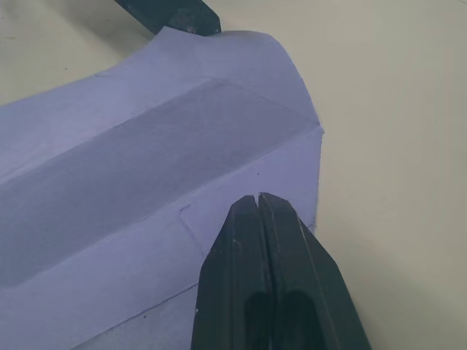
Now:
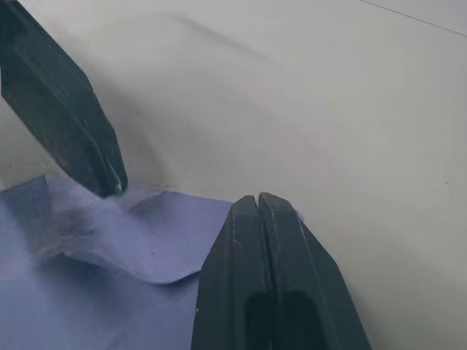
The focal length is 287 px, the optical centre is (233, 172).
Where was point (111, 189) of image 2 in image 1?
moved
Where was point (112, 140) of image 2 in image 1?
moved
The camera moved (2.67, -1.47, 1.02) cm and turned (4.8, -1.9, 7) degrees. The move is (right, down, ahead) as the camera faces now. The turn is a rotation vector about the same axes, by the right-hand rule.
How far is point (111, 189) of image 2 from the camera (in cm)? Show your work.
Same point in image 1: it moved, so can't triangulate
Depth ≈ 9.5 cm
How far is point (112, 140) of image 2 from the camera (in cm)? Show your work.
Same point in image 1: it moved, so can't triangulate
Depth ≈ 9.1 cm
